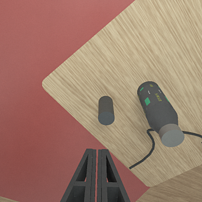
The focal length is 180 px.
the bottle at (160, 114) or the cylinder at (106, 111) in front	the bottle
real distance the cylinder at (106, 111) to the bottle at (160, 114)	96 mm
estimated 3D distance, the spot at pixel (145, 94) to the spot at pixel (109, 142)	168 mm
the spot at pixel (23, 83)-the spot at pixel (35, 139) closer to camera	the spot at pixel (23, 83)
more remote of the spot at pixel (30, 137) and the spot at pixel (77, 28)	the spot at pixel (30, 137)
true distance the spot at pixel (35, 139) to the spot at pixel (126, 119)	221 mm
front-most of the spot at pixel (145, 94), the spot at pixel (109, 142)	the spot at pixel (145, 94)
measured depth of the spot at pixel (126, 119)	396 mm
